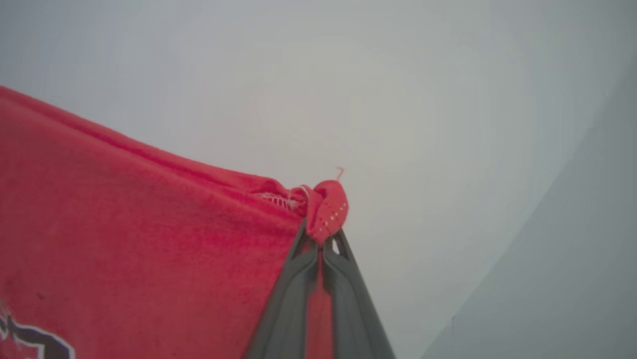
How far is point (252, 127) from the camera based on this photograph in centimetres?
41.6

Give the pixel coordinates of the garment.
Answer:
(124, 239)
